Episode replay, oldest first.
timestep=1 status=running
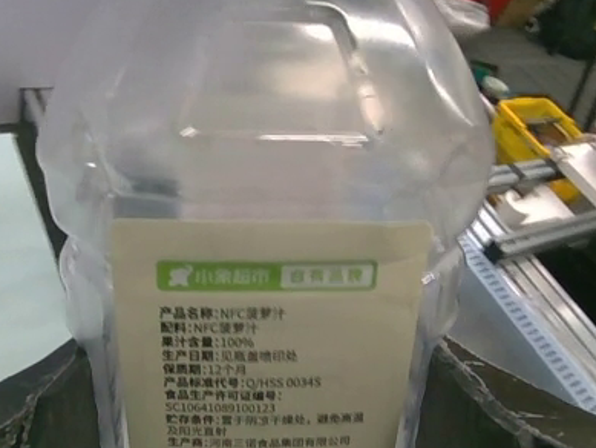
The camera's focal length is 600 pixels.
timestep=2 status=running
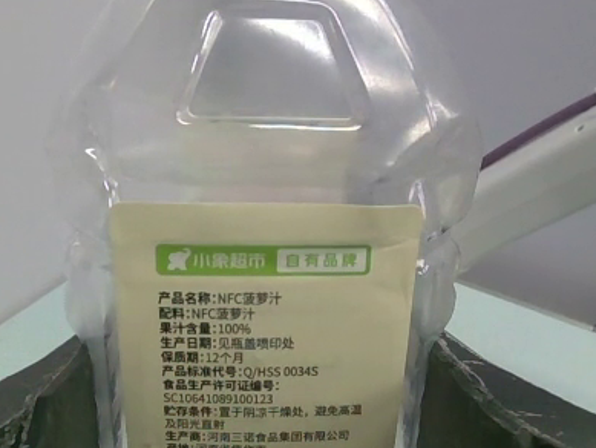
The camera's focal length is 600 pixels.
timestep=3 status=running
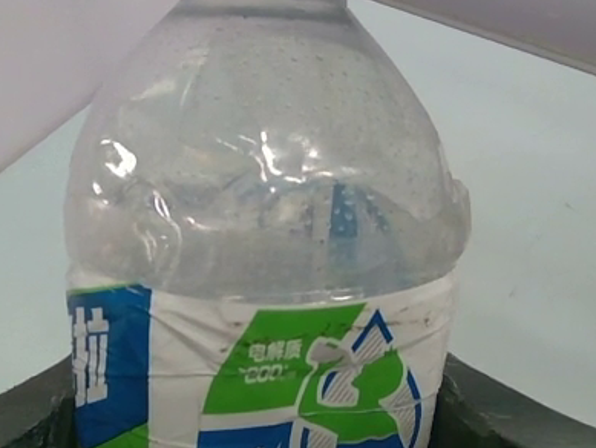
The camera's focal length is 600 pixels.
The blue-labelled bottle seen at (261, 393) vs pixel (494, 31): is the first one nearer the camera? yes
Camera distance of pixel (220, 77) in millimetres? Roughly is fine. 87
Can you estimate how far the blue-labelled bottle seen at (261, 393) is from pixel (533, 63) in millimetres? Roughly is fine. 663
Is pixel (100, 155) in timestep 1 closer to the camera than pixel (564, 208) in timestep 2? yes
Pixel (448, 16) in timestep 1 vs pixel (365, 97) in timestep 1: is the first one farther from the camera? yes
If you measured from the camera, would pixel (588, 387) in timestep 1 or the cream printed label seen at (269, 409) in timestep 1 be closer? cream printed label seen at (269, 409) in timestep 1
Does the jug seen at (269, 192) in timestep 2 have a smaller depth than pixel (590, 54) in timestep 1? yes
